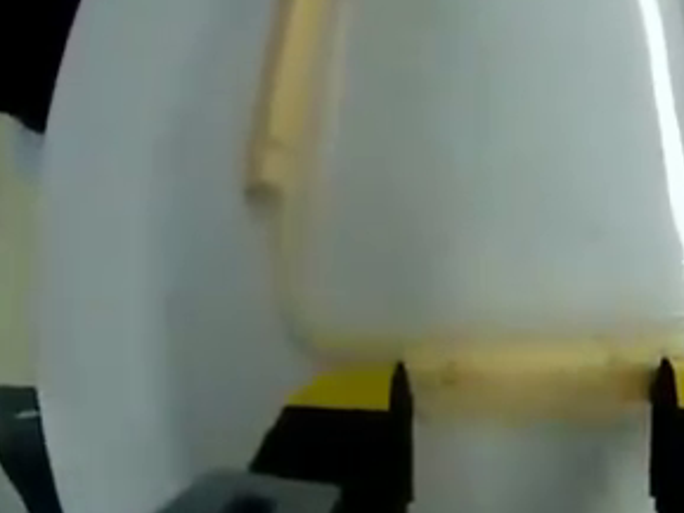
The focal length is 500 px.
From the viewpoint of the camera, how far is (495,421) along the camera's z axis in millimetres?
129

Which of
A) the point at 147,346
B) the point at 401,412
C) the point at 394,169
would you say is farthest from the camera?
the point at 147,346

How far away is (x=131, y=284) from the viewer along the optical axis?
0.176 meters

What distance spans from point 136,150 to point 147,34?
5.0 centimetres

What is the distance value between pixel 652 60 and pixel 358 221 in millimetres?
100

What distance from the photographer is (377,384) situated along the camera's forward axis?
105 mm

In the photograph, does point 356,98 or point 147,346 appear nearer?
point 356,98

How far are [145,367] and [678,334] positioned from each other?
0.567 ft

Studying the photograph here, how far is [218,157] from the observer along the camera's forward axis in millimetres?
165

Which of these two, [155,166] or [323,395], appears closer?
[323,395]

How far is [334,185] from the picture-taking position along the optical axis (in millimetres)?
148

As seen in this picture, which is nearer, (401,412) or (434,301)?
(401,412)

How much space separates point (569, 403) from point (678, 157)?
0.076 meters

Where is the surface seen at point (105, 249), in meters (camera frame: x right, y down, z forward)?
(-0.095, 0.003, 0.182)

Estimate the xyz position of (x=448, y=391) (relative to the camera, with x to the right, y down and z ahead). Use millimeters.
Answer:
(27, 37, 132)

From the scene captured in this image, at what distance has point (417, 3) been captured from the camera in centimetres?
14.4

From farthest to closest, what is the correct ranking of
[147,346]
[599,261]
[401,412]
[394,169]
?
[147,346], [394,169], [599,261], [401,412]

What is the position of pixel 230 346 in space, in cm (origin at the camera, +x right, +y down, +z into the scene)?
(-3.7, 2.9, 15.8)

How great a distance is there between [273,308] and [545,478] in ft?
0.302

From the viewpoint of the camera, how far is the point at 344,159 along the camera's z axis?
14.7cm

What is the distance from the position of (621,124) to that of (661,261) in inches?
1.62

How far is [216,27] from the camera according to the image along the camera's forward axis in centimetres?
17.3

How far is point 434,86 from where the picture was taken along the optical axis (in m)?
0.139
